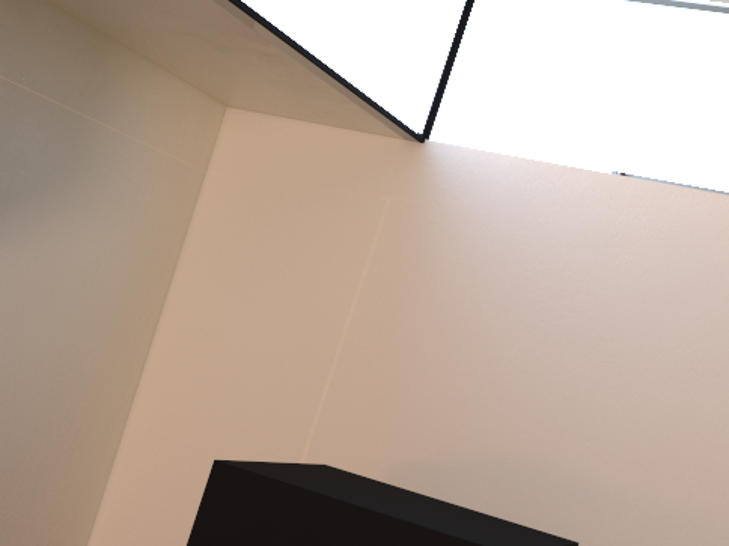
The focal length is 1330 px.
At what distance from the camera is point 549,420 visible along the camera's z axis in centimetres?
444

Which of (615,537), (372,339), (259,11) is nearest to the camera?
(259,11)

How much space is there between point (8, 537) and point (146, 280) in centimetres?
106

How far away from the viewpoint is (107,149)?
4.45m

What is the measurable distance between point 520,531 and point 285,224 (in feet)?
5.14

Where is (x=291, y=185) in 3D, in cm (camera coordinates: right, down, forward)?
(-27, -32, 493)

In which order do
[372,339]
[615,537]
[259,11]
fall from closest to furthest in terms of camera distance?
[259,11] < [615,537] < [372,339]

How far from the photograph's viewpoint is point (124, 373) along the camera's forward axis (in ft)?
16.0

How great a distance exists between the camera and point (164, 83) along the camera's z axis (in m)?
4.67

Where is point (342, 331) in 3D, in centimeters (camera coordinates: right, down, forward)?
(-8, 21, 475)

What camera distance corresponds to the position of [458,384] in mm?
4567

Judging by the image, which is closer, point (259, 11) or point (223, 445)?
point (259, 11)

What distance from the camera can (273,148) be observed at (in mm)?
4984

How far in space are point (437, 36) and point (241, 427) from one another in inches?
60.7

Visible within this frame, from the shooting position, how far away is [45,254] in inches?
168

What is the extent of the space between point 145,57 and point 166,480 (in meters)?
1.54

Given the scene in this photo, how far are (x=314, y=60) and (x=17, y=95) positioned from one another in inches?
35.1

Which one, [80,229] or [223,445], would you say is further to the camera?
[223,445]

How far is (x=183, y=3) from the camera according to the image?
3570mm

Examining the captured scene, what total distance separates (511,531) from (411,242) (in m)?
1.26

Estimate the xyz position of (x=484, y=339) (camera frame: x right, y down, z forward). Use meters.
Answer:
(0.40, 0.23, 4.56)

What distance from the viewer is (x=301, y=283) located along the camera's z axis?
4.84 meters
